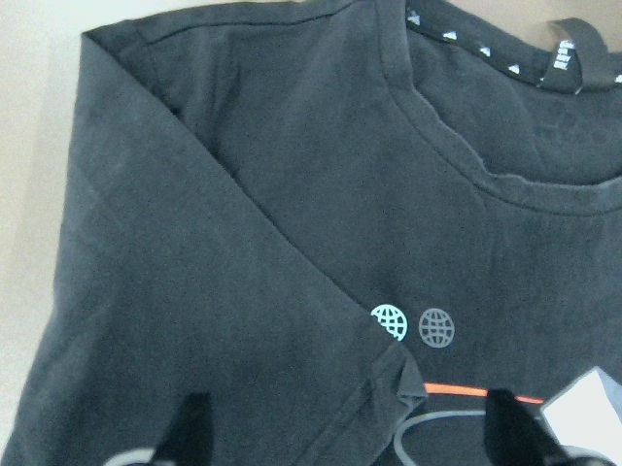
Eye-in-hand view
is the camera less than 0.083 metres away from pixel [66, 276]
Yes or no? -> No
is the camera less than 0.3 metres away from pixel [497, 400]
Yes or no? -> Yes
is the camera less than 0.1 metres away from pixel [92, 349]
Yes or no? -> No
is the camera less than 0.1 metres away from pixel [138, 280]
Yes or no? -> No
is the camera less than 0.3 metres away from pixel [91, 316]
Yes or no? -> Yes
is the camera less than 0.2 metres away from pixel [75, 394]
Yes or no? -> Yes
